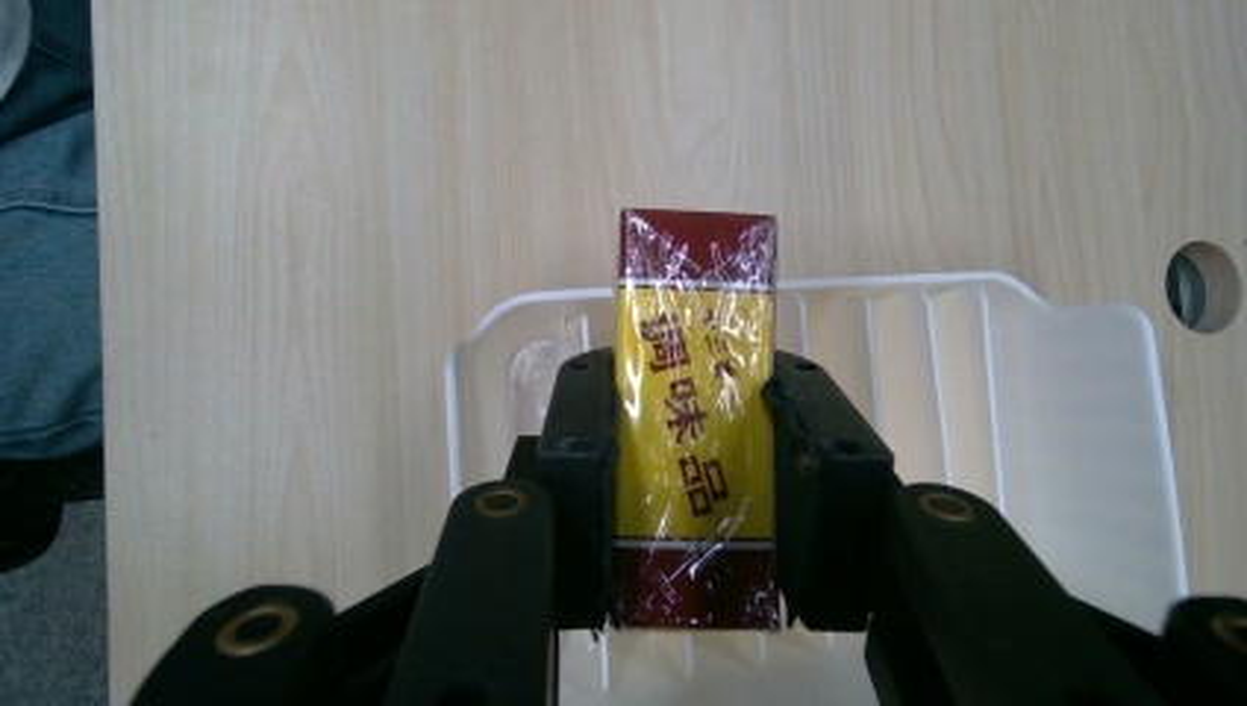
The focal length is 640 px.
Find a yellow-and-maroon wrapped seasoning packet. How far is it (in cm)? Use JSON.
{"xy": [695, 442], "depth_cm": 9.2}
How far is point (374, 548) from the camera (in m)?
0.252
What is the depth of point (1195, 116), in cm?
33.9
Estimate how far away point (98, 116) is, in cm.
24.4
